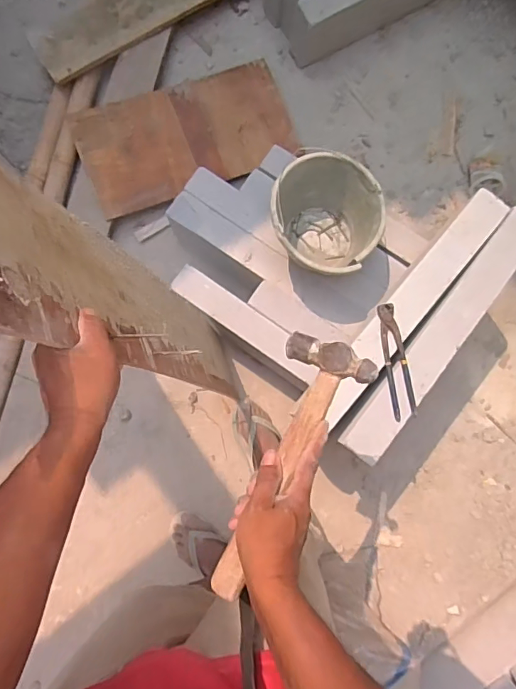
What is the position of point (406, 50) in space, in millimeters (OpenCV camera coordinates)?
(447, -880, 1447)

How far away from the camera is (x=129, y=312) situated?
0.614m

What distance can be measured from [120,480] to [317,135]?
1.136 metres

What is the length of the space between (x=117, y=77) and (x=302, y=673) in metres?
1.483

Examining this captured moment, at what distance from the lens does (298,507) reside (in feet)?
1.583

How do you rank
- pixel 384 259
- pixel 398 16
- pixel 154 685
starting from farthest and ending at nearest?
1. pixel 398 16
2. pixel 384 259
3. pixel 154 685

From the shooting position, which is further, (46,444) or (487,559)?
(487,559)

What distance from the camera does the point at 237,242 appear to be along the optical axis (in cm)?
117.3

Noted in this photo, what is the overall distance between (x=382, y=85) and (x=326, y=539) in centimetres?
130.1

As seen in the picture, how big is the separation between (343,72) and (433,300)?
0.923 m

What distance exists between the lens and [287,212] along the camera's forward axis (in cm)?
114.9

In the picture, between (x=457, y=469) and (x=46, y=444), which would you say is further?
(x=457, y=469)

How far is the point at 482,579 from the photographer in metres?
1.234

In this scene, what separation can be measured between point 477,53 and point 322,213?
81.5 cm

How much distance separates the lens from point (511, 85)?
1.439 m

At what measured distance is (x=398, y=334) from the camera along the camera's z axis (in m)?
0.927

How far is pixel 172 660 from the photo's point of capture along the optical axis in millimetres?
506

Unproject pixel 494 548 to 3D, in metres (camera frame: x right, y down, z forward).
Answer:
(0.612, 0.527, 1.247)

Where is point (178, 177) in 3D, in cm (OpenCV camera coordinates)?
(-22.1, -46.5, 134.4)

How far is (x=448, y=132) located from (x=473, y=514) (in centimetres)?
108.3

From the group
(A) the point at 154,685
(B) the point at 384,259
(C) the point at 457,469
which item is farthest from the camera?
(C) the point at 457,469

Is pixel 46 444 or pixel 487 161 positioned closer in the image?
pixel 46 444

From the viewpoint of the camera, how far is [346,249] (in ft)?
3.789
